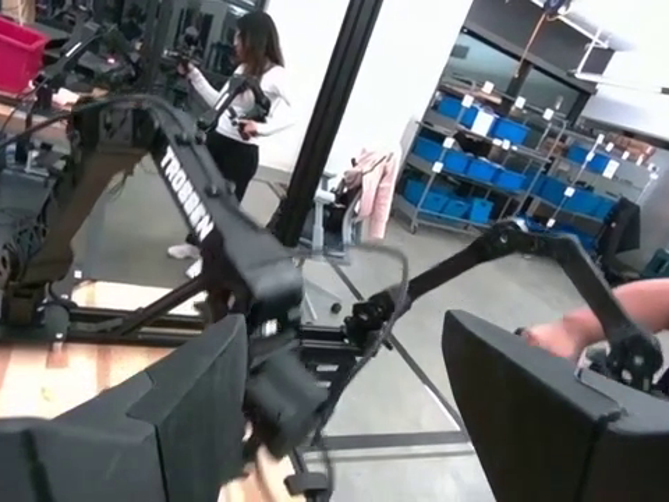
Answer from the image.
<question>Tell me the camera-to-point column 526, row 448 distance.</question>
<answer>I'd estimate 0.08 metres.</answer>
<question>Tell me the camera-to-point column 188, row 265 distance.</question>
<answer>I'd estimate 2.76 metres.</answer>
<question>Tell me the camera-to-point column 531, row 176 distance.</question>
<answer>I'd estimate 5.77 metres.</answer>
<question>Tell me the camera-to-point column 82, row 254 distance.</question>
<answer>I'd estimate 2.26 metres.</answer>
